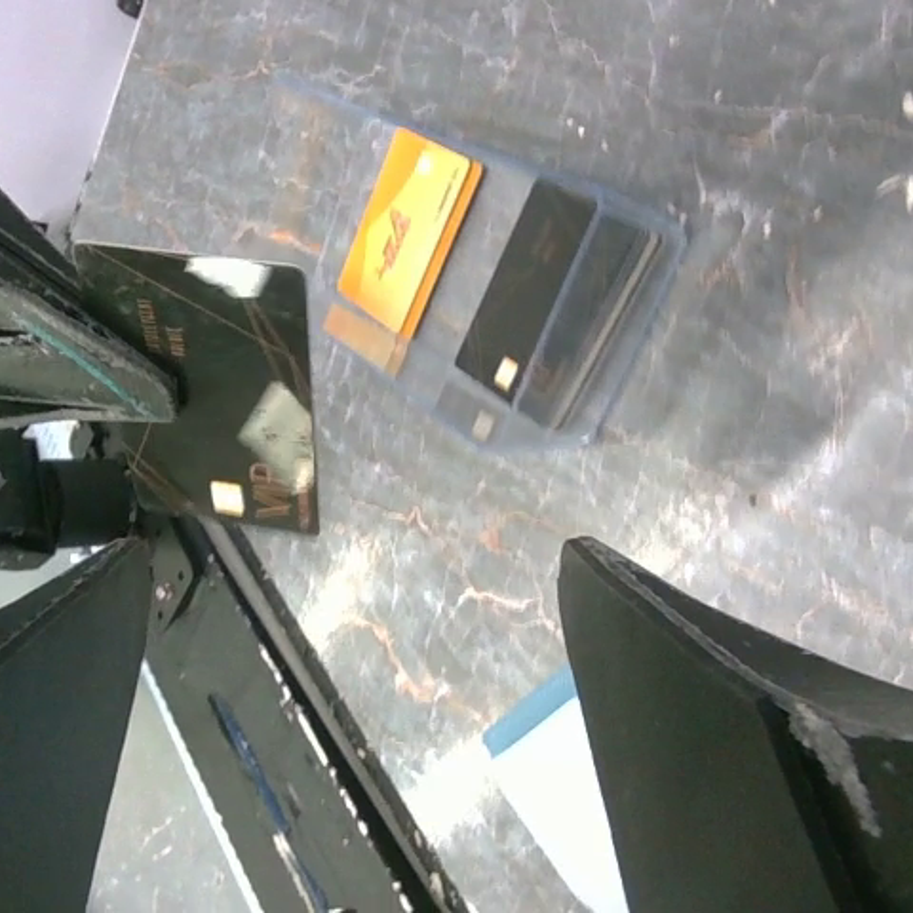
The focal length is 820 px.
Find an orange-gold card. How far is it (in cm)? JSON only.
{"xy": [428, 175], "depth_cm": 38.3}
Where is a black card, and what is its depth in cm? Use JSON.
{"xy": [212, 312], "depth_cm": 18.9}
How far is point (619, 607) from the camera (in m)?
0.115
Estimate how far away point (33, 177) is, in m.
0.726
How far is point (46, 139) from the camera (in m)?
0.709
